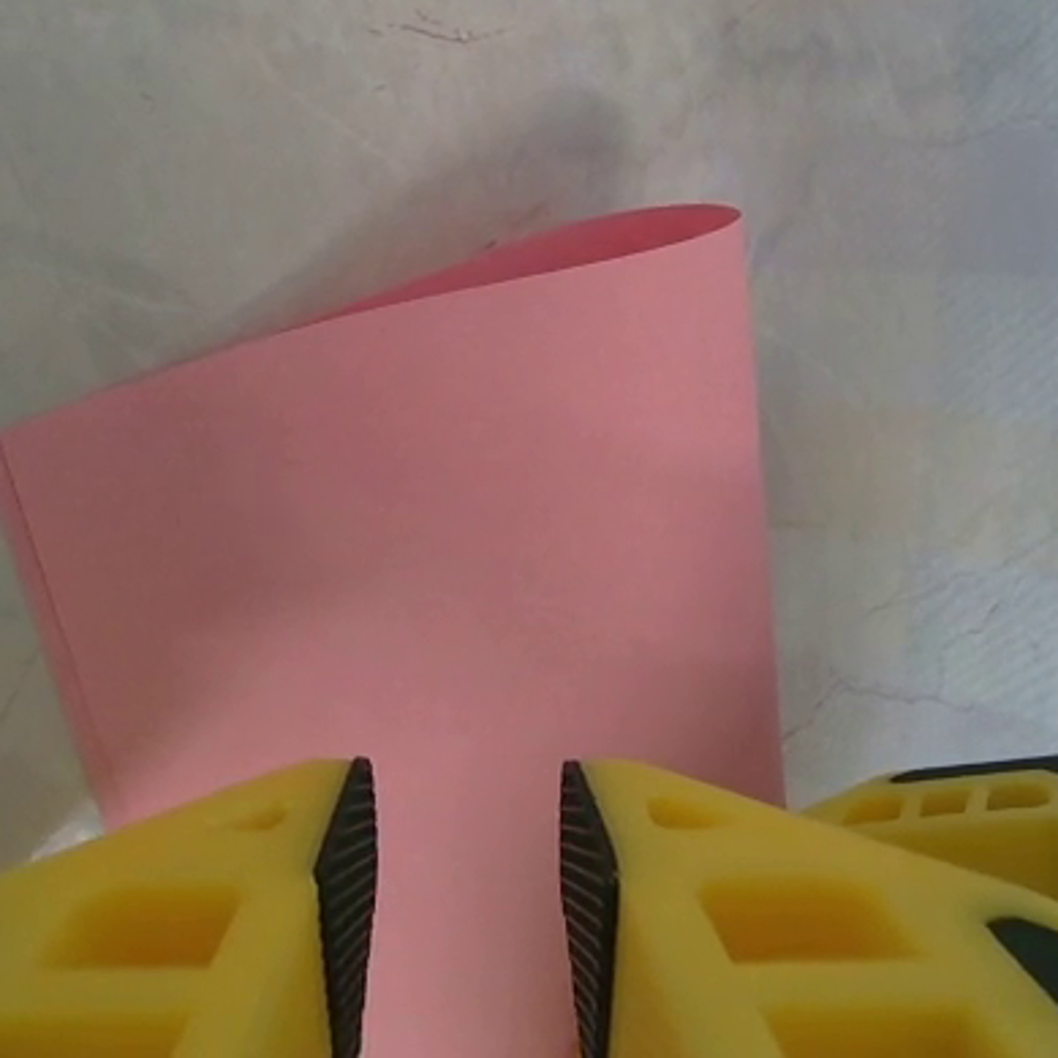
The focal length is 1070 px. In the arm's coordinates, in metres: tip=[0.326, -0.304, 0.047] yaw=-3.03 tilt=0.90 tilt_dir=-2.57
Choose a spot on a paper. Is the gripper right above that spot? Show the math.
Paper: at (417, 485)
Spot straight below the gripper: (293, 742)
Gap right in the image: about 0.013 m
Gap up in the image: about 0.026 m
Image right, in the arm's axes = (cos(yaw), sin(yaw)) = (cos(-3.03), sin(-3.03)) = (-0.994, -0.111)
Image up, in the arm's axes = (-sin(yaw), cos(yaw)) = (0.111, -0.994)
Move = gap right * image right + gap up * image up = 0.013 * (-0.994, -0.111) + 0.026 * (0.111, -0.994) = (-0.010, -0.027) m
Target = tip + move = (0.326, -0.304) + (-0.010, -0.027) = (0.316, -0.331) m
Length of the move = sqrt((-0.010)^2 + (-0.027)^2) = 0.029 m
Lined up (within 0.02 m)? 0.029 >= 0.02, so no
